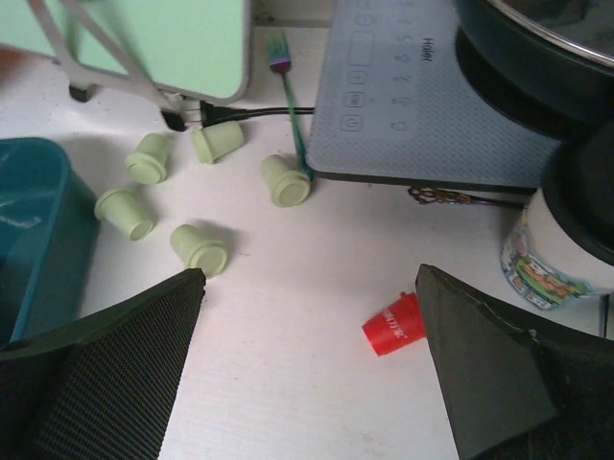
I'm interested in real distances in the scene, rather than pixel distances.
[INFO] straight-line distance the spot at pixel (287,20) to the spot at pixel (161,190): 11.1 inches
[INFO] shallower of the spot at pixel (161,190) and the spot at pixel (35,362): the spot at pixel (35,362)
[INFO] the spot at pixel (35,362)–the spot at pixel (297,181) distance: 10.1 inches
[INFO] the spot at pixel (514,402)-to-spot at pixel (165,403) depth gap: 1.5 inches
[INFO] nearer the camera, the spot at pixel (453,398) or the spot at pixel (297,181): the spot at pixel (453,398)
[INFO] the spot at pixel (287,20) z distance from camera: 18.6 inches
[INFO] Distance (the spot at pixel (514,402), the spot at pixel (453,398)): 1.5 inches
